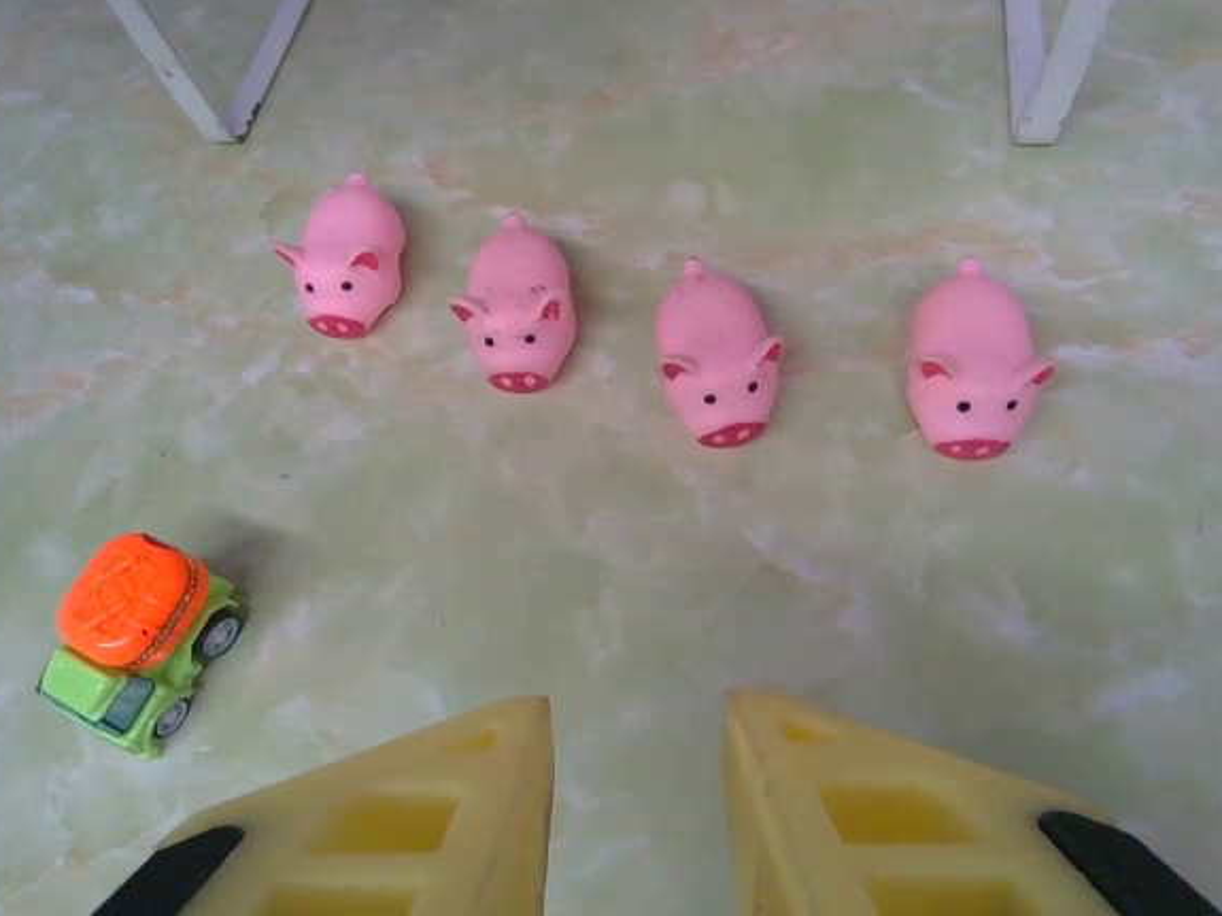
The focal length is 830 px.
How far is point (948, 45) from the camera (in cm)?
28.5
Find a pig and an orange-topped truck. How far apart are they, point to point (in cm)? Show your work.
Pig: at (978, 375), depth ~ 19.9 cm
Orange-topped truck: at (145, 617), depth ~ 18.9 cm
Gap in the image plane ~ 20.4 cm
Depth gap = 19.9 - 18.9 = 1.0 cm
Distance = sqrt(gap in the image plane**2 + depth gap**2) = sqrt(20.4**2 + 1.0**2) = 20.4 cm
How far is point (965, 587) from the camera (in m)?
0.20
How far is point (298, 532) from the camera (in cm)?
23.2
